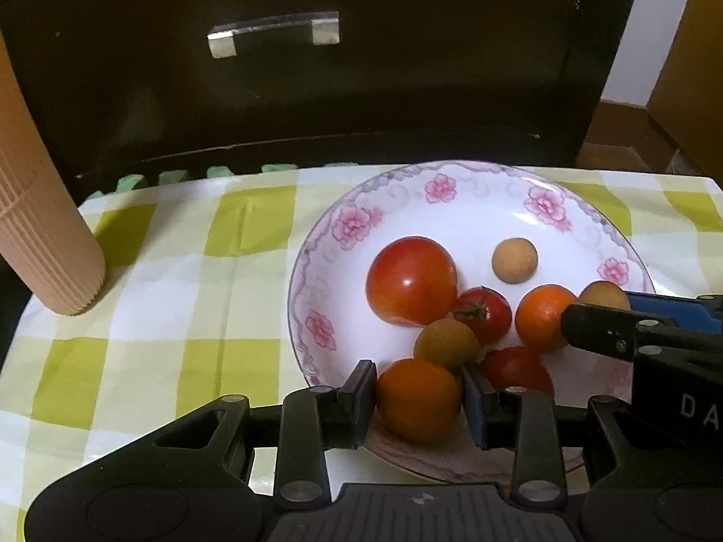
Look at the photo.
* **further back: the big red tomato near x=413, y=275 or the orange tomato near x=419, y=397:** the big red tomato
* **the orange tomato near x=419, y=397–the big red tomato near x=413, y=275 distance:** 5.6 cm
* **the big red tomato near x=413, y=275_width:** 4.1 cm
